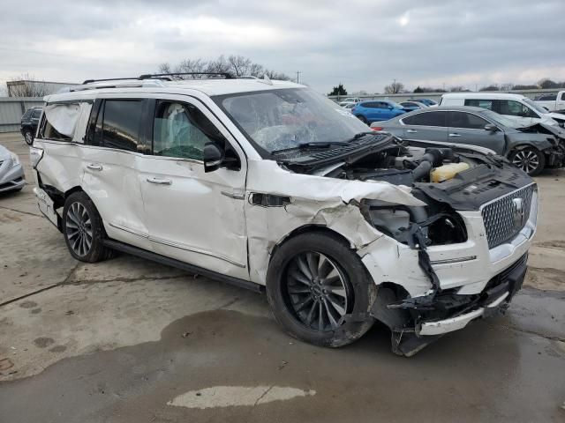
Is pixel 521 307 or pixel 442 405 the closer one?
pixel 442 405

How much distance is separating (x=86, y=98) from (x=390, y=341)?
13.1 ft

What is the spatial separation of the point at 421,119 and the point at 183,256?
8496 mm

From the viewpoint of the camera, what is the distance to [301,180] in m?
3.36

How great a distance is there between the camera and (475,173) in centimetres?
376

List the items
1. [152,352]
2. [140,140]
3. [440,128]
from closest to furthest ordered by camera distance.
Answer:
1. [152,352]
2. [140,140]
3. [440,128]

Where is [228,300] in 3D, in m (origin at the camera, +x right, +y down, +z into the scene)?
(-0.51, 0.83, 4.48)

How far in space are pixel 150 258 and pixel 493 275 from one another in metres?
3.08

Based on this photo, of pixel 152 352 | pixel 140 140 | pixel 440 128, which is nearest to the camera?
pixel 152 352

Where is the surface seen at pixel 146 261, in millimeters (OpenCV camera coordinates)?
(-1583, 579, 5590)

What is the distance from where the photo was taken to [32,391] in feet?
10.6

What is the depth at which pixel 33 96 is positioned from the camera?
42.7 meters

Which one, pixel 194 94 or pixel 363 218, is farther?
pixel 194 94

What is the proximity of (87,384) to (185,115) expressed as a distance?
88.1 inches

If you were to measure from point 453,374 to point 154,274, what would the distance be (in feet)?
10.6

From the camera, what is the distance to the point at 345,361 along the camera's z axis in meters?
3.36

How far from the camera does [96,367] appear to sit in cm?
347

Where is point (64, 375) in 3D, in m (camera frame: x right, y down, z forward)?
(-1.53, 1.16, 3.38)

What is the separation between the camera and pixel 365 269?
3115mm

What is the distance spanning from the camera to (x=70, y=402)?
308cm

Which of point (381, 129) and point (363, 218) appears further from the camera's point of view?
point (381, 129)

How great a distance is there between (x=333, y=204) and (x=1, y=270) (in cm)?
431

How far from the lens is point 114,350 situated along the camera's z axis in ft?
12.1
